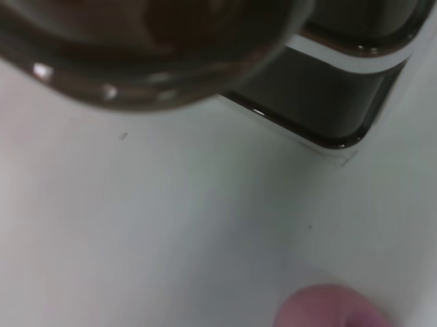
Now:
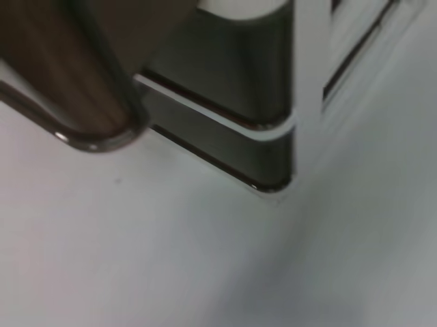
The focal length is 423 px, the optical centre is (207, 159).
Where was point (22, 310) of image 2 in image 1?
[13, 305]
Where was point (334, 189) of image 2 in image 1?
[421, 141]
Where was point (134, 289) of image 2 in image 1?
[156, 277]
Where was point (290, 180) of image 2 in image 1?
[367, 131]
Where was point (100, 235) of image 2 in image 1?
[106, 207]
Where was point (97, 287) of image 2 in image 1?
[108, 274]
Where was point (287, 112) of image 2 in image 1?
[414, 24]
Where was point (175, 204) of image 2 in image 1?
[203, 166]
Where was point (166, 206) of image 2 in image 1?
[192, 168]
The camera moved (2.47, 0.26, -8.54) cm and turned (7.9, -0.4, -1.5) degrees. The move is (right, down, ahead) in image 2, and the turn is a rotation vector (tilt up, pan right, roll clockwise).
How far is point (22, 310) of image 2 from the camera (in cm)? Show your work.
In image 1: (13, 305)
Lens distortion: small
With the camera's turn undone = (13, 305) rotated by (-7.9, 0.4, 1.5) degrees = (0, 368)
Parallax in y = 368 - 310 = 58 px
Pixels from centre = 368 - 159 = 209 px
Depth = (focal length * move down - pixels from centre * move ahead) / parallax = (423 * 0.26 - 209 * (-8.54)) / 58 = (109.98 - (-1784.86)) / 58 = 1894.84 / 58 = 32.7 cm
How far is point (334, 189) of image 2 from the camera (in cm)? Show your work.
In image 1: (421, 141)
Lens distortion: small
With the camera's turn undone = (421, 141) rotated by (-7.9, 0.4, 1.5) degrees = (425, 205)
Parallax in x = 425 - 334 = 91 px
Pixels from centre = 425 - 207 = 218 px
Depth = (focal length * move right - pixels from centre * move ahead) / parallax = (423 * 2.47 - 218 * (-8.54)) / 91 = (1044.81 - (-1861.72)) / 91 = 2906.53 / 91 = 31.9 cm
